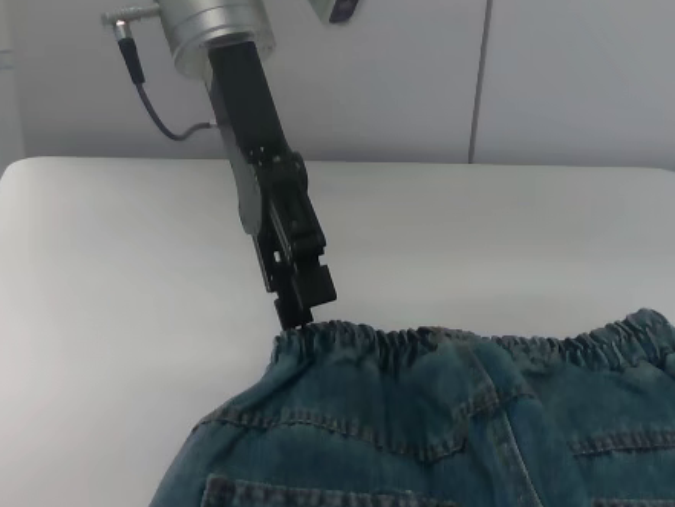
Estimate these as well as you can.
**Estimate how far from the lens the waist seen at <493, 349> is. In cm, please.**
About 46.2 cm

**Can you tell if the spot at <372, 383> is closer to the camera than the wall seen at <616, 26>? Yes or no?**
Yes

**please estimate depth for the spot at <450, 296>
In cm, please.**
About 58.6 cm

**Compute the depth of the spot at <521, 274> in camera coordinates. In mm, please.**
About 618 mm

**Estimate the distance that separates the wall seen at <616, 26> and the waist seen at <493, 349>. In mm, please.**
About 408 mm

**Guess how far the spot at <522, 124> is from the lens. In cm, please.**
About 79.7 cm

